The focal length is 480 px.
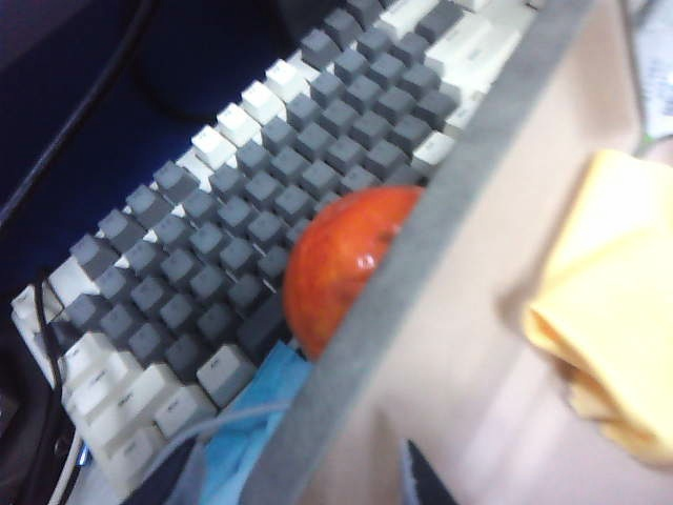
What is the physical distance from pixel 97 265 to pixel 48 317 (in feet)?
0.12

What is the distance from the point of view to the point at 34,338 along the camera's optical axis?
0.795ft

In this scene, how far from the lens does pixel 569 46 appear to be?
0.12 metres

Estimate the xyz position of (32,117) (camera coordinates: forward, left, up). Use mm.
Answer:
(238, 156, 68)

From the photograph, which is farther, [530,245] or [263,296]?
[263,296]

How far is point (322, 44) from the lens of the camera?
0.914 ft

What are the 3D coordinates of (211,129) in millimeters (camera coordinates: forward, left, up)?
(270, 75, 70)

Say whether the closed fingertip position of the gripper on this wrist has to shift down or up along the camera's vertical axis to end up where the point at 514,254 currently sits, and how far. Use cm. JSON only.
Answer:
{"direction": "up", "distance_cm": 3.8}

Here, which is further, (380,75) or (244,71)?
(244,71)

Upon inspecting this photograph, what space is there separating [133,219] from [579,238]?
0.715 feet

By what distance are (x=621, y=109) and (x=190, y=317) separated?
19.1cm

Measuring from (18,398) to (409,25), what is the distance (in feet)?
0.94

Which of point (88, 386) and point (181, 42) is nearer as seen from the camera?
point (88, 386)

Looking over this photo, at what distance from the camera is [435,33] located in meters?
0.27

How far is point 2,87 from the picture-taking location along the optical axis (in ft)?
0.73

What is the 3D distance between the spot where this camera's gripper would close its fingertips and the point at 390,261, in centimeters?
4.5

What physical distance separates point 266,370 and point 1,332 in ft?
0.50

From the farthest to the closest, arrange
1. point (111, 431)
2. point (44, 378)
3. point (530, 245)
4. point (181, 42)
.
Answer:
point (181, 42) > point (44, 378) > point (111, 431) > point (530, 245)

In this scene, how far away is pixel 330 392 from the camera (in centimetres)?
10.6

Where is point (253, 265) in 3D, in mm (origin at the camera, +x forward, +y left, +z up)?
(233, 45, -6)

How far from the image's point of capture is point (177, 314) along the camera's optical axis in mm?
227

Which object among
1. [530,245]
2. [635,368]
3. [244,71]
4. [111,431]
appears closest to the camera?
[635,368]

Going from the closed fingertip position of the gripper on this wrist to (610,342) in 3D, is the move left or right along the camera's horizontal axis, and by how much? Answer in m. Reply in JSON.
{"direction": "right", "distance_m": 0.075}

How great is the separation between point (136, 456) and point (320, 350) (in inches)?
4.21

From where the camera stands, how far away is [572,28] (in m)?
0.12

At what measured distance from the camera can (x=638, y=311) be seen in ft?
0.41

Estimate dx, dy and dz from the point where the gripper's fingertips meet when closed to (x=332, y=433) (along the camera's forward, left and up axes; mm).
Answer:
(7, -7, 0)
